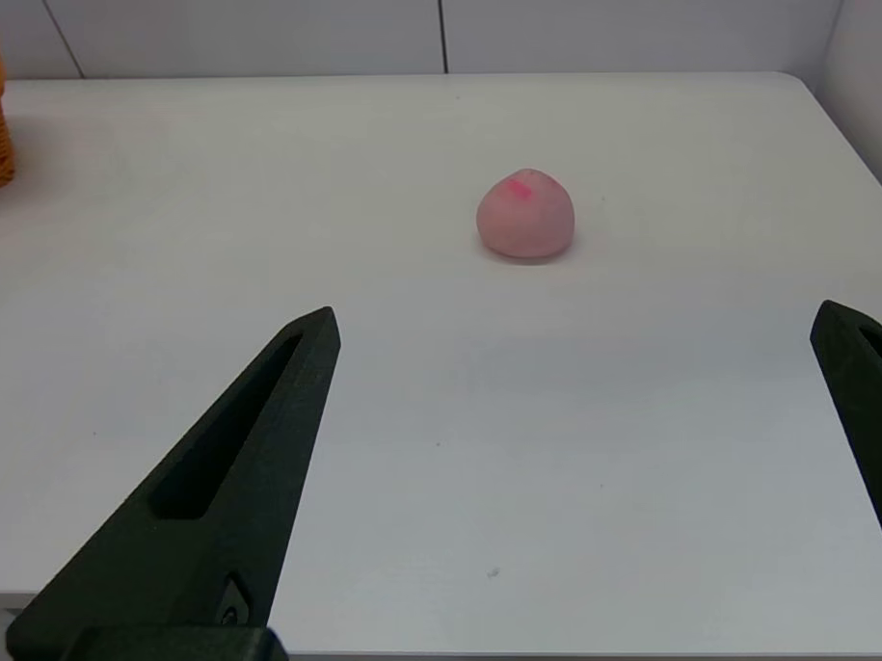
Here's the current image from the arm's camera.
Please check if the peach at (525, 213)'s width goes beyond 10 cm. no
